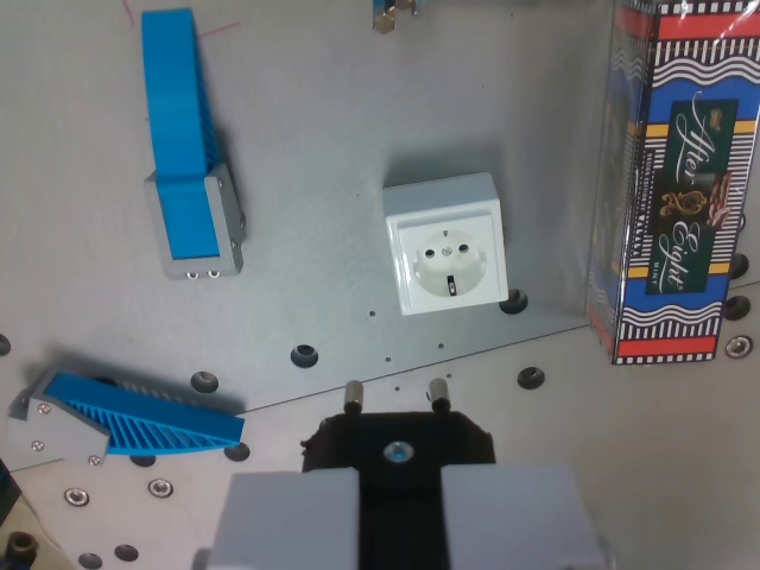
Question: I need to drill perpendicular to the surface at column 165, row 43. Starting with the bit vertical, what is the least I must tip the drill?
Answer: 26°

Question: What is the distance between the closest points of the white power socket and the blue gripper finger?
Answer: 9.0 cm

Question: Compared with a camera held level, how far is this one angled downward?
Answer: 63°

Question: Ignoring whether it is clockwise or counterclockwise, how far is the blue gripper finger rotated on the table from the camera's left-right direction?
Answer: 87°

